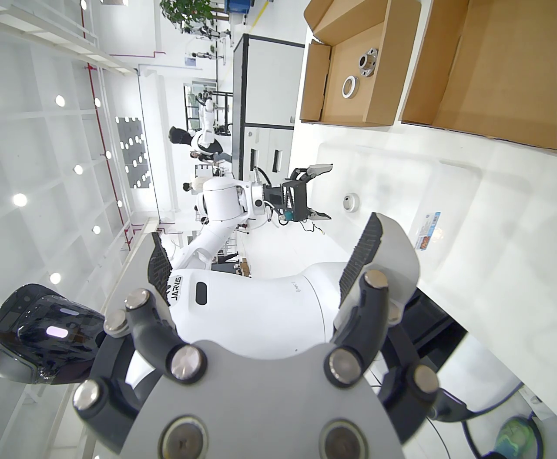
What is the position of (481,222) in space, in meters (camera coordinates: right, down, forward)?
(0.302, 0.000, 0.267)

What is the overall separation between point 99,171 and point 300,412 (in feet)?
20.923

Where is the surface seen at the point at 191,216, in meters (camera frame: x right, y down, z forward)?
(-2.180, -0.176, 6.078)

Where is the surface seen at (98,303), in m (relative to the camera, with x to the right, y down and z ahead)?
(-3.723, 1.796, 4.564)

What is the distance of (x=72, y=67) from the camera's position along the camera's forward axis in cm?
391.8

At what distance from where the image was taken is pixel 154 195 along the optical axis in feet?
19.105

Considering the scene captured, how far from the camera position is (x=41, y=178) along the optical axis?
3332 millimetres

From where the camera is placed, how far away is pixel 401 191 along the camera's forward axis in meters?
0.388

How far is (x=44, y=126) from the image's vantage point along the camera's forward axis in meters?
3.357

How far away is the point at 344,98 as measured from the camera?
1.754 feet

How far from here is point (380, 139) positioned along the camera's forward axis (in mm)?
434

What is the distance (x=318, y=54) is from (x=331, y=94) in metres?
0.119

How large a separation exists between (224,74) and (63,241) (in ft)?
15.631

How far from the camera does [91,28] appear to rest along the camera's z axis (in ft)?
12.987

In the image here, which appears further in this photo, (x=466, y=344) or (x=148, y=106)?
(x=148, y=106)

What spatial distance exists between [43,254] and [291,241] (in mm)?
4047

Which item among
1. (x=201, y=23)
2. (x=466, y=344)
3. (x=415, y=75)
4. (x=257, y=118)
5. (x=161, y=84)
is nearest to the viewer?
(x=415, y=75)

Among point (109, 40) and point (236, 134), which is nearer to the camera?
point (236, 134)

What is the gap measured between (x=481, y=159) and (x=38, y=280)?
4997 millimetres

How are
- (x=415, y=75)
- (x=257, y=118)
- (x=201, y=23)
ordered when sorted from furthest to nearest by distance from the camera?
(x=201, y=23)
(x=257, y=118)
(x=415, y=75)

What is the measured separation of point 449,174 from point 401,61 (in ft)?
0.726

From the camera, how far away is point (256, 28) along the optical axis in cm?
322.5

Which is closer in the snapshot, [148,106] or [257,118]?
[257,118]
